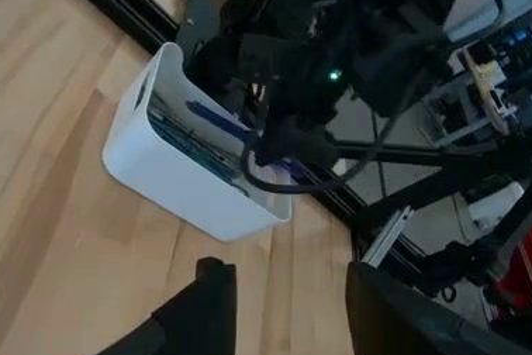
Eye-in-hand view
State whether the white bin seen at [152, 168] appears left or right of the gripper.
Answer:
left
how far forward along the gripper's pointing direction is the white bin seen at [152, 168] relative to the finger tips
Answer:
12.1 inches
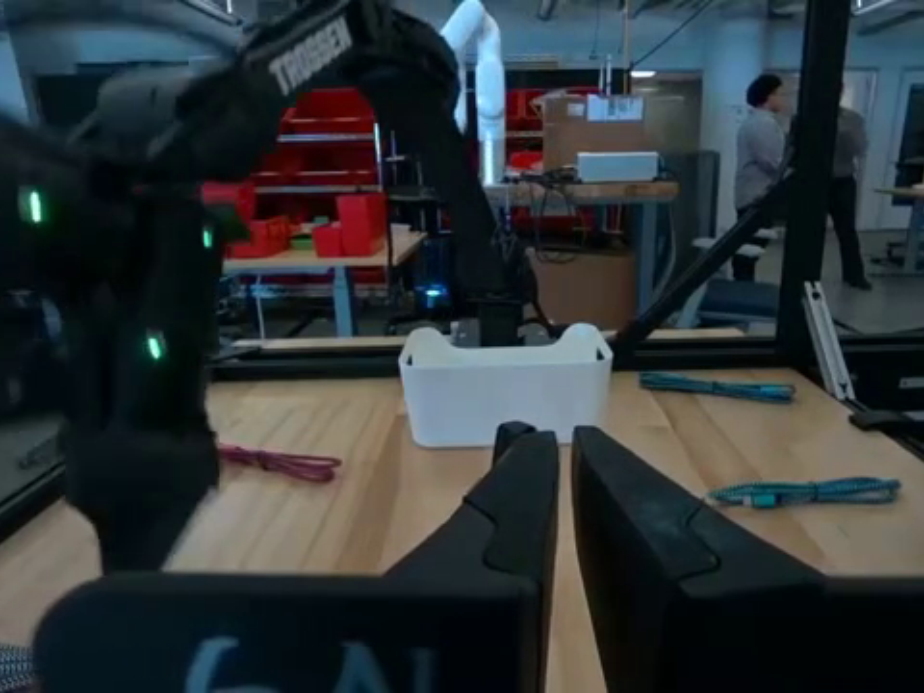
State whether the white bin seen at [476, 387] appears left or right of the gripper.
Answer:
left
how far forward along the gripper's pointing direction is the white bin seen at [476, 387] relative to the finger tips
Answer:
16.1 inches
